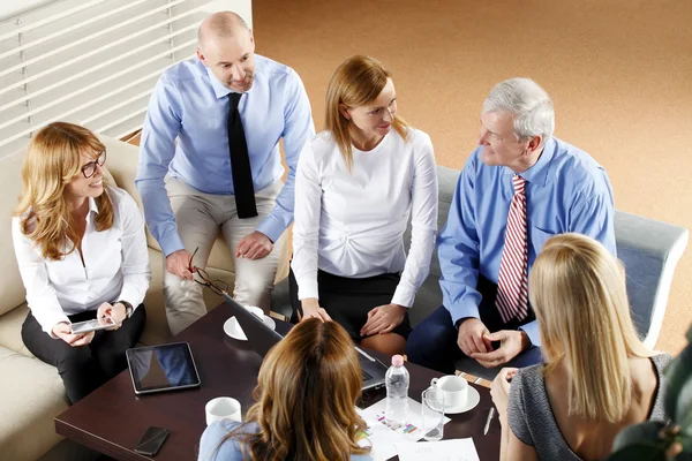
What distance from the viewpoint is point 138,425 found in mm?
2137

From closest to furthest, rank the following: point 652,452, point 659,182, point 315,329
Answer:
point 652,452, point 315,329, point 659,182

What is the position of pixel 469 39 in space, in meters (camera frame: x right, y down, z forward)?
(1.00, -1.54, 6.82)

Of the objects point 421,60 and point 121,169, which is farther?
point 421,60

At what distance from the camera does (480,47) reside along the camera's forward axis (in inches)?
263

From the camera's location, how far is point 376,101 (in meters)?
2.66

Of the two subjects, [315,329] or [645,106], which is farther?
[645,106]

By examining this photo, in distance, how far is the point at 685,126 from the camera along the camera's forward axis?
211 inches

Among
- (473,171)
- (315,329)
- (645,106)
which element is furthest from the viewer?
(645,106)

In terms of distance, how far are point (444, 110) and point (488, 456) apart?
3.89 metres

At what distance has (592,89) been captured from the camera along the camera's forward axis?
5910 mm

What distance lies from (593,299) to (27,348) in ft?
6.74

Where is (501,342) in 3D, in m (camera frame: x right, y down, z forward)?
(0.48, 0.35, 2.64)

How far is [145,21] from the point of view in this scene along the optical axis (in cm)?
488

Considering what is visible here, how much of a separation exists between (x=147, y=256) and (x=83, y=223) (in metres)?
0.26

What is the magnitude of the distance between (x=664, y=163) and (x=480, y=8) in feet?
10.0

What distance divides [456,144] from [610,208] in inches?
105

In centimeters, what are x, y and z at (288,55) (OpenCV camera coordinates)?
(-43, -133, 642)

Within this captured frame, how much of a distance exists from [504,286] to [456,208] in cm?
31

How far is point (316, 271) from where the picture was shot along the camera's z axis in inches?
116

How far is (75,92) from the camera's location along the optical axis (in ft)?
14.6

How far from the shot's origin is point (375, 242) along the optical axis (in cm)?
290

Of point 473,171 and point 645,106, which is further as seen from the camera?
point 645,106
